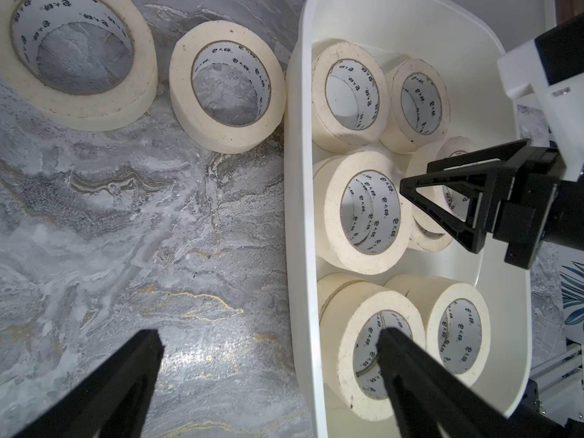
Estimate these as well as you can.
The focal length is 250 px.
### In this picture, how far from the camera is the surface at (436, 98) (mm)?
Maybe 364 millimeters.

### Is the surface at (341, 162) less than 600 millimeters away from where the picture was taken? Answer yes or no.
yes

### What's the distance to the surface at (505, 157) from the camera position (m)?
Close to 0.244 meters.

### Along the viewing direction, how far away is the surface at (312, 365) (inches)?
Close to 8.2 inches.

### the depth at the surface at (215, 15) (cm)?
Somewhere near 25.5 centimeters.

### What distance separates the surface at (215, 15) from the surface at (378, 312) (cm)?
About 34.3 centimeters, straight-line.

